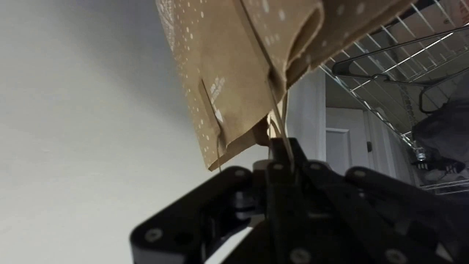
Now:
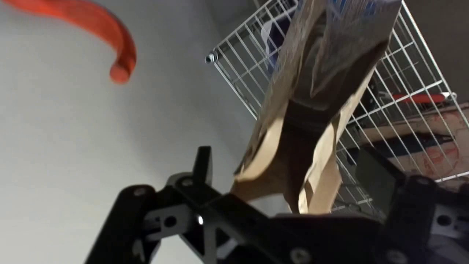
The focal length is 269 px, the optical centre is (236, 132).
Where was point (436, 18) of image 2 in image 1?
out of view
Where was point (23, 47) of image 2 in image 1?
out of view
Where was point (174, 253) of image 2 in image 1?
[187, 175]
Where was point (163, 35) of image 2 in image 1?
out of view
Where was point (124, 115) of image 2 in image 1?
[68, 31]
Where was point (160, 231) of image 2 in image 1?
on the gripper
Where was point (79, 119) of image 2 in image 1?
[4, 45]
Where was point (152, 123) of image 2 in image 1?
[112, 35]
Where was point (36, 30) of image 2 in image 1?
out of view
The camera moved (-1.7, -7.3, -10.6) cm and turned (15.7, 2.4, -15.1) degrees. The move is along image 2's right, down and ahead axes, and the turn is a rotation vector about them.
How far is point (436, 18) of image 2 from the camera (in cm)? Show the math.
Same point in image 1: out of view, so can't triangulate
Depth ≈ 130.6 cm
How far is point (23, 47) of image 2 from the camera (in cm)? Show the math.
Same point in image 1: out of view, so can't triangulate
Depth ≈ 44.3 cm
